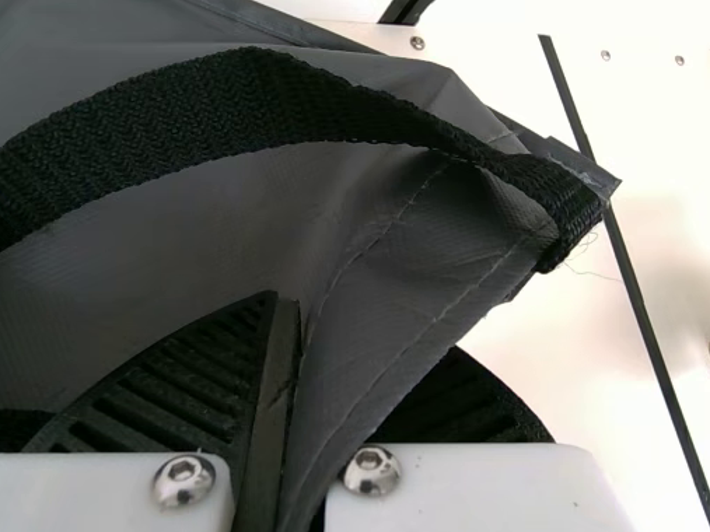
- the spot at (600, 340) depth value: 49.3 cm
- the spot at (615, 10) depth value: 56.6 cm
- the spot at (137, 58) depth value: 30.5 cm
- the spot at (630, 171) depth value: 57.4 cm
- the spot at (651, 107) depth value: 62.2 cm
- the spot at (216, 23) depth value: 36.2 cm
